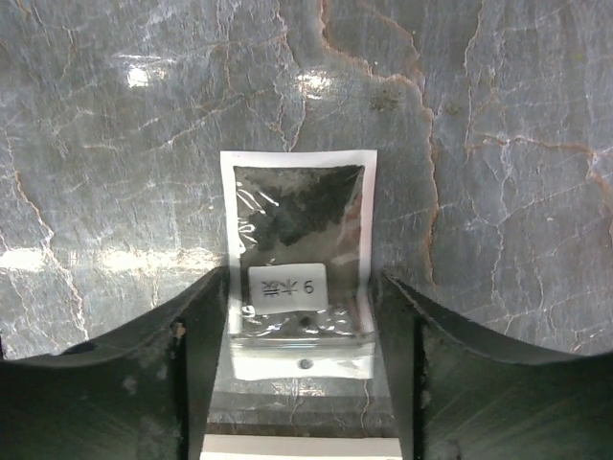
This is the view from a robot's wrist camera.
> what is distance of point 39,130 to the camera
Around 14 cm.
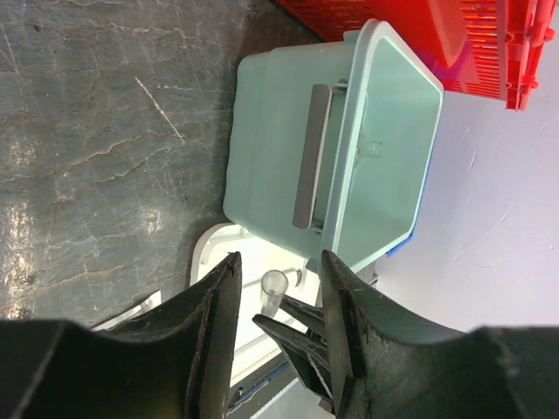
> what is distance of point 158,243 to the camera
Around 31 cm.
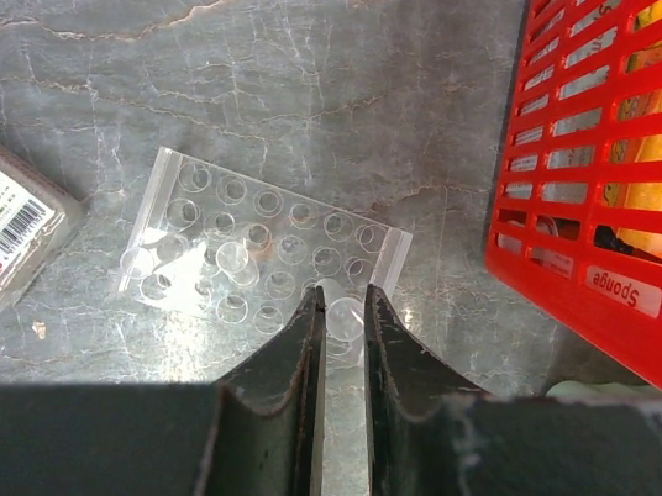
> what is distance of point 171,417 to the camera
Around 3 cm.
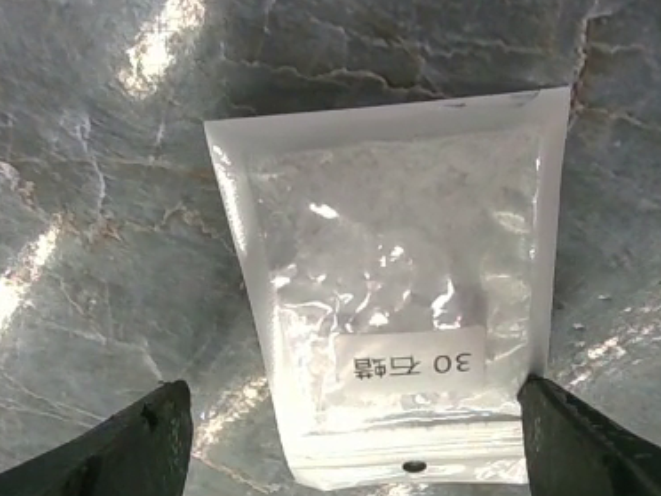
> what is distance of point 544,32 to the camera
Around 11 cm.
